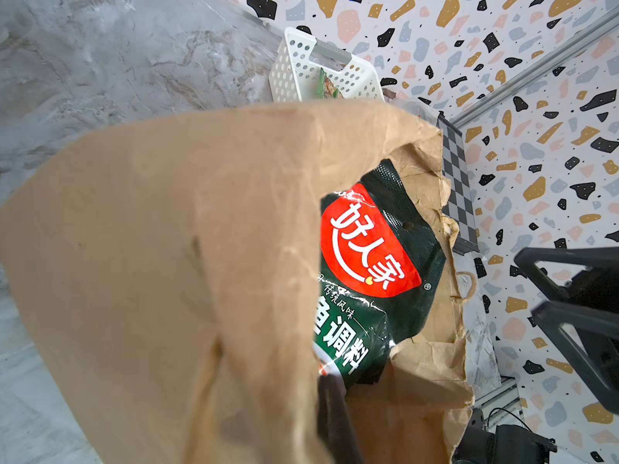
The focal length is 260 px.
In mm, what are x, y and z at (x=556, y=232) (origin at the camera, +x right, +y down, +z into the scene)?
(628, 0, 639)

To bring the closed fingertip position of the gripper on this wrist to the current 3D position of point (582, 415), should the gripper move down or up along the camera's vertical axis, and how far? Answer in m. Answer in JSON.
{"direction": "down", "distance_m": 0.341}

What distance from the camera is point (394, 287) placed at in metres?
0.177

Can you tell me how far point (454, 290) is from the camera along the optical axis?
0.720 ft

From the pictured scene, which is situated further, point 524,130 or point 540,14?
point 524,130

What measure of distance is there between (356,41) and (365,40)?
0.76 inches

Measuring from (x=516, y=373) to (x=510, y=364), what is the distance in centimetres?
2.2

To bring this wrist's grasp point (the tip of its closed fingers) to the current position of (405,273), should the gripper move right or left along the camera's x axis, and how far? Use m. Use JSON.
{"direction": "right", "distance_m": 0.067}

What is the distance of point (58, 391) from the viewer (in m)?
0.238

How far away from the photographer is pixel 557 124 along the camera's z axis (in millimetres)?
655

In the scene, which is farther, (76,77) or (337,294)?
(76,77)

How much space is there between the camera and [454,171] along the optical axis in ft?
2.379

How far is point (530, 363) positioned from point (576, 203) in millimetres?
393

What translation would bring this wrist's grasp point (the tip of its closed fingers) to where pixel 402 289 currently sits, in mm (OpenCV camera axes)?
(62, -15, 87)

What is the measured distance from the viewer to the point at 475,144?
80.8cm

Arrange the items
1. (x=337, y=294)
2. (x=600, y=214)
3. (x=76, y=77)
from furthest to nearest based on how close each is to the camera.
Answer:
(x=600, y=214)
(x=76, y=77)
(x=337, y=294)

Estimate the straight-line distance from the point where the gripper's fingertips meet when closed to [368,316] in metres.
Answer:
0.073

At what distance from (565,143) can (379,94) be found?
0.533 m

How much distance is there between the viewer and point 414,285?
188 mm

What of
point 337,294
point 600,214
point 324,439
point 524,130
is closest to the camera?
point 324,439

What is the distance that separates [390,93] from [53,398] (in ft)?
2.738

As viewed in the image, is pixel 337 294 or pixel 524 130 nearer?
pixel 337 294

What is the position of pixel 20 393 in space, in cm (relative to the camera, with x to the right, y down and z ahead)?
(-24.7, 12.9, 22.6)

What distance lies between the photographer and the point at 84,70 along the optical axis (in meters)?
0.316

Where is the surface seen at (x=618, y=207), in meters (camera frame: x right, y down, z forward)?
(0.696, -0.052, 0.562)

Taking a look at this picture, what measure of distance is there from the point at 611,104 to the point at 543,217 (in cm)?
26.7

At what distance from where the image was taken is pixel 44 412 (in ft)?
0.755
